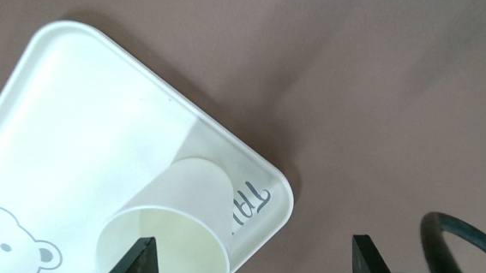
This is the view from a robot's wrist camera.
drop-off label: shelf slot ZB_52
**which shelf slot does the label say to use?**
ZB_52

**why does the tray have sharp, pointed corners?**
it doesn't, its corners are rounded

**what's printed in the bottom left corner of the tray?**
a simple line drawing of an animal face

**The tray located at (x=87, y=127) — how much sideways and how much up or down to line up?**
13.1 cm to the left / 4.4 cm up

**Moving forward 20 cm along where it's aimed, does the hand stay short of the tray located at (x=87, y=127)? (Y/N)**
N

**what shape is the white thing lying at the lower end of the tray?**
it's a hollow cylinder, like a cup or tube.

